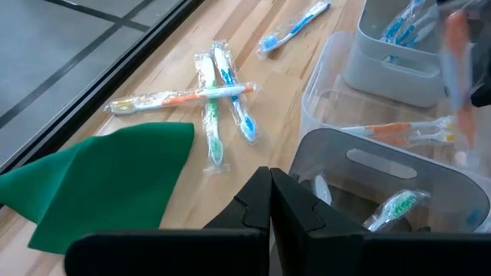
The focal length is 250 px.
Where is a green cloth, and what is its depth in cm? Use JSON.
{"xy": [97, 187], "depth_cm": 22.9}
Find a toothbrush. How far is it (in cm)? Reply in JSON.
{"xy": [270, 43], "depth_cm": 37.8}
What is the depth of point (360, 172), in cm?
24.0
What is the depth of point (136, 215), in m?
0.239
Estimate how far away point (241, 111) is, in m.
0.317
